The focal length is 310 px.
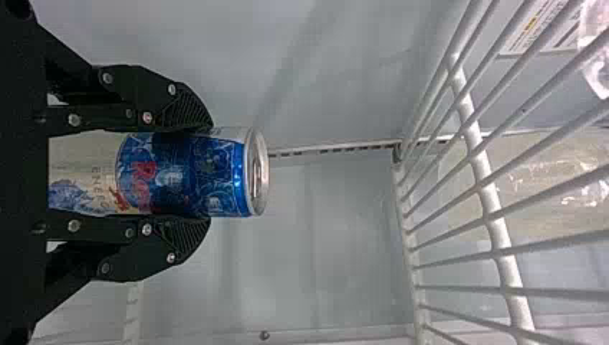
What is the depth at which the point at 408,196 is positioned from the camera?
0.303 metres

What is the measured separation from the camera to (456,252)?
332 mm

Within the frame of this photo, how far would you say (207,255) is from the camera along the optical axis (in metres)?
0.345

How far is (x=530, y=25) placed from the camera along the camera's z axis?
0.181 meters

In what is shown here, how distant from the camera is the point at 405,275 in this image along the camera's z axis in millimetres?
325

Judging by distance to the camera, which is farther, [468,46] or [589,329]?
[589,329]

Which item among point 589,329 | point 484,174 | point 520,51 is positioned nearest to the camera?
point 484,174

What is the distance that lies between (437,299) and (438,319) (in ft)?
0.074

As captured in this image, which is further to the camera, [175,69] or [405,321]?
[405,321]

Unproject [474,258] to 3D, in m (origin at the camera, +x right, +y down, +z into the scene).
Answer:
(0.091, 0.048, 0.170)

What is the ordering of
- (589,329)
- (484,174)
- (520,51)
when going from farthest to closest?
(589,329)
(520,51)
(484,174)

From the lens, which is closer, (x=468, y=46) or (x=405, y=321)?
(x=468, y=46)

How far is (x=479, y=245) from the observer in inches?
13.12

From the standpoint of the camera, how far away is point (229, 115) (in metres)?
0.265

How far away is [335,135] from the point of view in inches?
12.37

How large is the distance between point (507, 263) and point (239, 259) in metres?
0.266

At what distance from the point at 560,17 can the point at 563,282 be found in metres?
0.329

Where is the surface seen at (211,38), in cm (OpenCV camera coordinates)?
(-5.7, -7.8, 18.1)

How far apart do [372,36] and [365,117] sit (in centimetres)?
9.9

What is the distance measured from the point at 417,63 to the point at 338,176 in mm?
170

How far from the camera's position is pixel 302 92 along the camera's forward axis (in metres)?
0.240

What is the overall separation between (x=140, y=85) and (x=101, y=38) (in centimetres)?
8.2

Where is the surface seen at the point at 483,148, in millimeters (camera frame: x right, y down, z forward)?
(87, -11, 156)
